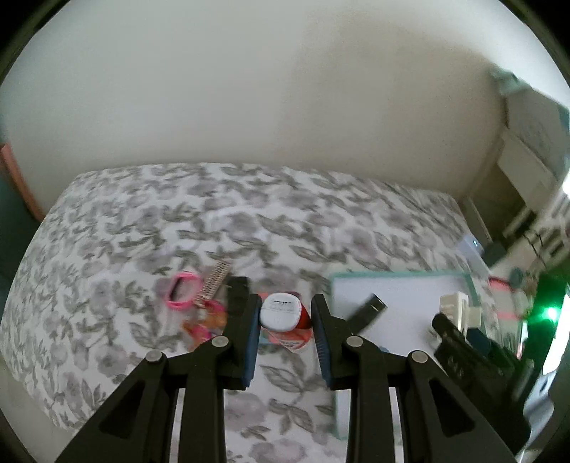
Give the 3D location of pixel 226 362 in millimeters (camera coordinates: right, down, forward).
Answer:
(-22, 45, 73)

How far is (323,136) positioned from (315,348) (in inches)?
17.39

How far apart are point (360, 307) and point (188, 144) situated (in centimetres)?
53.9

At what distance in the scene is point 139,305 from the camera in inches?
11.25

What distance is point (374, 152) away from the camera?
18.75 inches

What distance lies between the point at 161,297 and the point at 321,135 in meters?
0.468

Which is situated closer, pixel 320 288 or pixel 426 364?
pixel 426 364

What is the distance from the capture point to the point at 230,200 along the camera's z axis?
42.4 centimetres

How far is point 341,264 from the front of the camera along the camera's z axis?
1.145 feet

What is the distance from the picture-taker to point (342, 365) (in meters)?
0.071

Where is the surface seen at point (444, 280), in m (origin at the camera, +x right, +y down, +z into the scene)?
(0.300, 0.067, 0.328)

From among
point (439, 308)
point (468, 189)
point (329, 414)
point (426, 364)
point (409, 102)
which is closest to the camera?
point (426, 364)

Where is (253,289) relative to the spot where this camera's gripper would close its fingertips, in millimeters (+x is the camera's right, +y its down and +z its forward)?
(-45, 31, 188)

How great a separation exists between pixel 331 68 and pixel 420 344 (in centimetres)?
53.3

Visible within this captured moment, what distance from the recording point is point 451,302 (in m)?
0.180

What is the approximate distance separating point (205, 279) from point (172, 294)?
0.057m

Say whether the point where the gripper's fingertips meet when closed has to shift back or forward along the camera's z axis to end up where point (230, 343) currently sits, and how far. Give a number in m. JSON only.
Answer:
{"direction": "back", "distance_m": 0.052}

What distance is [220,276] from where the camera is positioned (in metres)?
0.312

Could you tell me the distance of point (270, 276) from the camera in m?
0.332

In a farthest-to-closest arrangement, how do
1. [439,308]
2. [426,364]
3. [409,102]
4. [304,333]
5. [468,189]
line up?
[468,189]
[409,102]
[439,308]
[304,333]
[426,364]

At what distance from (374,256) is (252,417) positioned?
0.317m

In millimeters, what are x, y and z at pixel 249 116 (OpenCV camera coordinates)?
(-79, -293, 438)

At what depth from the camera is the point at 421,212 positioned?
1.437 feet

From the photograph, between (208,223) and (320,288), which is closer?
(320,288)

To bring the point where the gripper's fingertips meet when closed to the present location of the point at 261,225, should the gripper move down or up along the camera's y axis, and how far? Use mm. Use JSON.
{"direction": "up", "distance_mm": 69}

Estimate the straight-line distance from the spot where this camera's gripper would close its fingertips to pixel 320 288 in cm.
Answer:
20.3

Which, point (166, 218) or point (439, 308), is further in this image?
point (166, 218)
